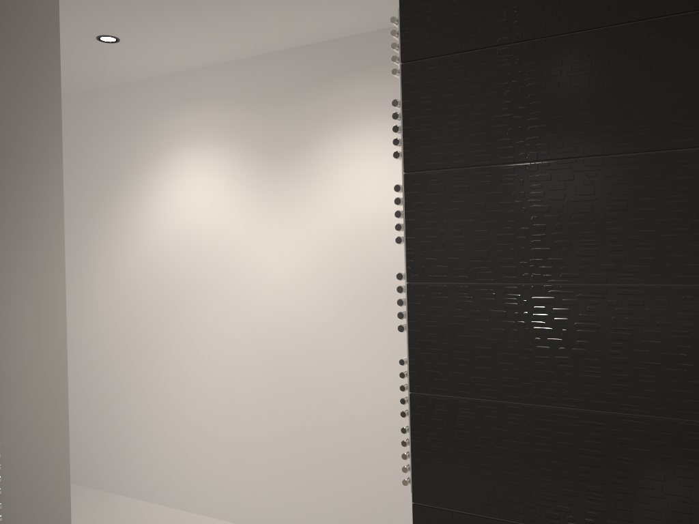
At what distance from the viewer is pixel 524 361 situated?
4.60 feet

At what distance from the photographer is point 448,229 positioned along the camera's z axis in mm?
1487

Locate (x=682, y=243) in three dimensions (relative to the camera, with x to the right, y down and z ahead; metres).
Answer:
(0.69, 0.00, 1.25)

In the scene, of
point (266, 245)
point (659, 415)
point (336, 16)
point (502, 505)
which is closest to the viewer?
point (659, 415)

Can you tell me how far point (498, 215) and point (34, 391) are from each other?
151 centimetres

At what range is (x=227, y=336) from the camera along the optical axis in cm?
333

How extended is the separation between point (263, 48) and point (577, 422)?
2450mm

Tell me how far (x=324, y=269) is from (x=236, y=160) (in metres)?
0.80

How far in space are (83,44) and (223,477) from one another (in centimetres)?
239

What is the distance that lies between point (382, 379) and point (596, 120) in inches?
73.1

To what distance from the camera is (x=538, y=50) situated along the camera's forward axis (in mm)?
1383

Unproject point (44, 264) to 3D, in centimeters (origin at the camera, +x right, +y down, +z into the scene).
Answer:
(-97, 7, 193)

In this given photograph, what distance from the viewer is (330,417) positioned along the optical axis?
9.93 ft

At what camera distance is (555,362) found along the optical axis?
4.49ft

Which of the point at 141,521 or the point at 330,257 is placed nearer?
the point at 330,257

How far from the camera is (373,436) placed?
291 cm

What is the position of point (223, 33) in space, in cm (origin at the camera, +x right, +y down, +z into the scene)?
(-60, -99, 288)

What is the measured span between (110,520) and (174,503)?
13.6 inches

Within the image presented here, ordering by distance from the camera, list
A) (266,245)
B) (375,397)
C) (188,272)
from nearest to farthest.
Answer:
(375,397)
(266,245)
(188,272)

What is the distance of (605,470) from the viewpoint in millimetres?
1322

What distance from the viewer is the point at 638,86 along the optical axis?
129cm

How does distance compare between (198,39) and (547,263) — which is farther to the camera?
(198,39)

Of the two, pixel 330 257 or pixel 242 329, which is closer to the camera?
pixel 330 257
